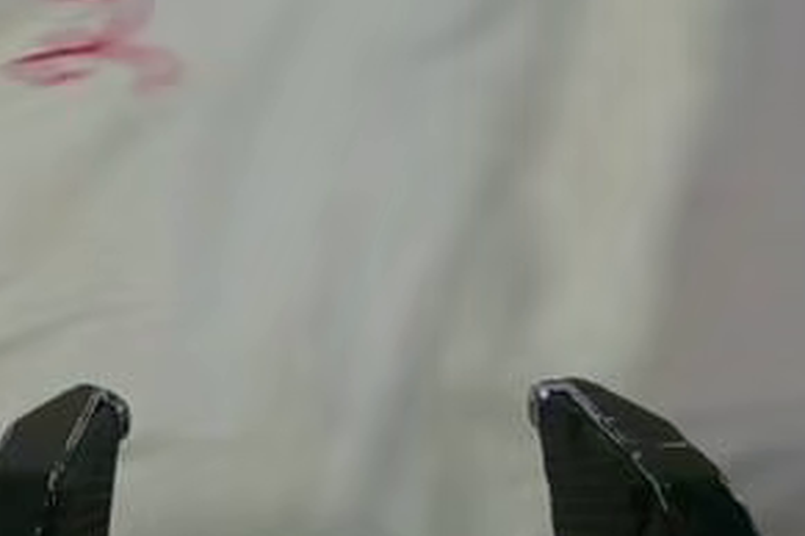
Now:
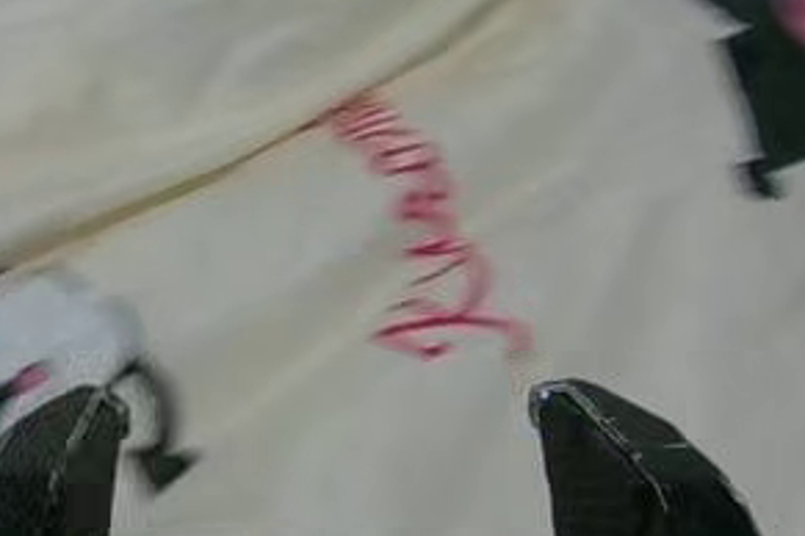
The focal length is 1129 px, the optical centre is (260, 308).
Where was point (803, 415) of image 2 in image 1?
[442, 147]
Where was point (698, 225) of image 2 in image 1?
out of view
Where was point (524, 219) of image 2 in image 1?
out of view
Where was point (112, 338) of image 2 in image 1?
out of view
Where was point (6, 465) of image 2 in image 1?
on the gripper
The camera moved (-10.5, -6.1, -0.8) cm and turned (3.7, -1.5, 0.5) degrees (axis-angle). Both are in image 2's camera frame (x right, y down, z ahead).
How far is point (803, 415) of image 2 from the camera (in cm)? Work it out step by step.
Match in image 1: (442, 147)
Lens distortion: small
Corrected for the turn = (442, 147) rotated by (-3.7, 1.5, -0.5) degrees = (470, 219)
Disparity in x = 470 - 803 = -333 px
Pixels from centre = 470 - 260 = 210 px
Depth = (focal length * move right - pixels from centre * move ahead) / disparity = (1129 * (-10.5) - 210 * (-0.8)) / (-333) = (-11854.5 - (-168)) / (-333) = -11686.5 / (-333) = 35.1 cm
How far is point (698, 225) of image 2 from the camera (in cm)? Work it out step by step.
Match in image 1: out of view, so can't triangulate
Depth ~ 38.5 cm
